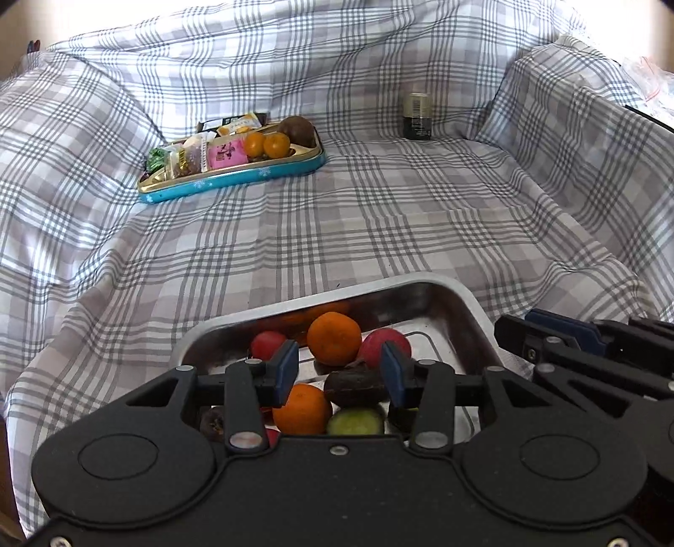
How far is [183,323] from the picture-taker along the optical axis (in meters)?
0.26

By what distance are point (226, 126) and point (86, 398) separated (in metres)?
0.52

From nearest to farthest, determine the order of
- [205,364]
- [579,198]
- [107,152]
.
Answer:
[205,364], [579,198], [107,152]

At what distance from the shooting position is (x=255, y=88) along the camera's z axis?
1.669ft

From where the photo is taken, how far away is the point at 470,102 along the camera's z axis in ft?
1.71

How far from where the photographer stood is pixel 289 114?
0.58m

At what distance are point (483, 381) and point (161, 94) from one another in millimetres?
694

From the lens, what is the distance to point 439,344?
25.8 cm

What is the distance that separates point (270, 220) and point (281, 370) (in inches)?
11.01

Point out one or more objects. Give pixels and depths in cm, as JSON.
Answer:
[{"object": "blue tin", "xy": [236, 181], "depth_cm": 43.0}, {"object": "checked cloth", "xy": [337, 227], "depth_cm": 35.3}, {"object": "dark brown fruit", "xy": [356, 385], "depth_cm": 19.3}, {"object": "green fruit", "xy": [356, 423], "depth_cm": 18.1}, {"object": "metal tray", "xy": [472, 303], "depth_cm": 24.7}, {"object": "dark can", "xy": [418, 116], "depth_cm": 52.9}]

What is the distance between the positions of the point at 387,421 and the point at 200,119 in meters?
0.63

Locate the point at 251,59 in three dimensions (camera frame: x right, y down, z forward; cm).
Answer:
(-16.1, -39.3, 45.7)

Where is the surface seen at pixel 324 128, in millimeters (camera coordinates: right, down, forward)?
(-32, -296, 589)

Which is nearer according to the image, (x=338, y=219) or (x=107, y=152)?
(x=338, y=219)

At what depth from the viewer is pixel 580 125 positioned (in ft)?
1.00

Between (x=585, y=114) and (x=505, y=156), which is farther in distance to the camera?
(x=505, y=156)

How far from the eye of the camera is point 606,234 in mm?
299

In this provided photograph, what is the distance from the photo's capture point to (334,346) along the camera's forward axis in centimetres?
23.4
